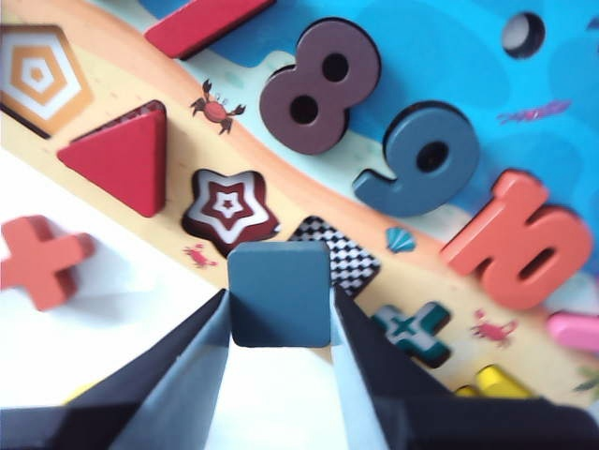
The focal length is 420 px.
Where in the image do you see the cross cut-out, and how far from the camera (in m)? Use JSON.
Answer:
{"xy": [411, 330], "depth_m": 0.175}

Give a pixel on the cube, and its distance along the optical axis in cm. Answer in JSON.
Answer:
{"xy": [279, 293], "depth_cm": 11.7}

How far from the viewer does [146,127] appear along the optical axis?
13.8cm

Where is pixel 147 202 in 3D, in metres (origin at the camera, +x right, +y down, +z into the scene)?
(-0.054, -0.007, 0.147)

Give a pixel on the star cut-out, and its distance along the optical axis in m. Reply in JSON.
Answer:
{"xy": [226, 209], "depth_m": 0.159}

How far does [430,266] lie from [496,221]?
0.028m

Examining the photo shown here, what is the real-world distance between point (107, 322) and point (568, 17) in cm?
19.3

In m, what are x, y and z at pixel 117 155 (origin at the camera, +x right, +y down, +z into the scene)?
(-0.062, -0.023, 0.142)

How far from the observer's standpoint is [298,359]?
0.177m

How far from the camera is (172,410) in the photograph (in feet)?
0.237

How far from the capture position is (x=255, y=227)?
0.526 feet

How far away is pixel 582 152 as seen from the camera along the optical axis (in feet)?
0.461

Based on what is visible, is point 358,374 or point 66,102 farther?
point 66,102

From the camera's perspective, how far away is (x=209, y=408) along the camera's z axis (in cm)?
9.7

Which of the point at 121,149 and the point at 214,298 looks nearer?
the point at 214,298

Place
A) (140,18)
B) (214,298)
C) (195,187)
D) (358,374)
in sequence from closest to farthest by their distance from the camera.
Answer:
1. (358,374)
2. (214,298)
3. (140,18)
4. (195,187)

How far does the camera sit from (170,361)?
7.6cm

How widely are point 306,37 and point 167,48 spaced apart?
0.042 m

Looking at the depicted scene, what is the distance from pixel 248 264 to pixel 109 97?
77 mm

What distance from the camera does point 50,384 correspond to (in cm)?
17.3
